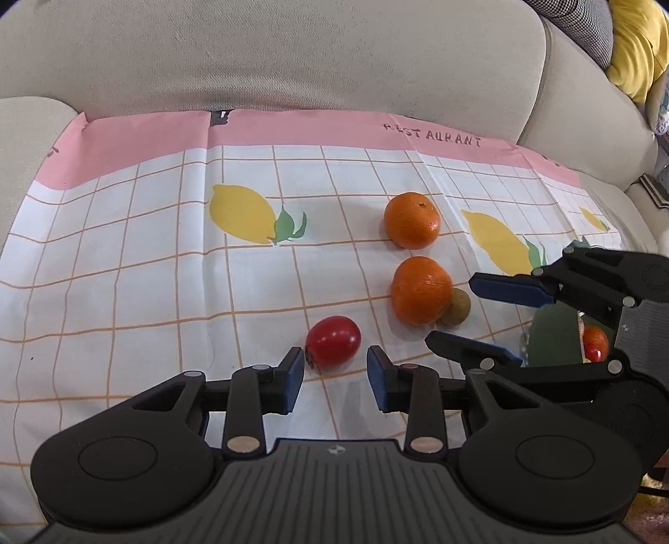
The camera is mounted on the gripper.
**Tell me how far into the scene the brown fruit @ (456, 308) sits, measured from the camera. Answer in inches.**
Approximately 8.6 inches

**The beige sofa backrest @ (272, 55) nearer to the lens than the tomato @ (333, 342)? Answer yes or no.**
No

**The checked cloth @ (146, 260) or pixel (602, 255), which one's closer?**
Pixel (602, 255)

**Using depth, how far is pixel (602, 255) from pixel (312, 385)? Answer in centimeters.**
Approximately 19.3 centimeters

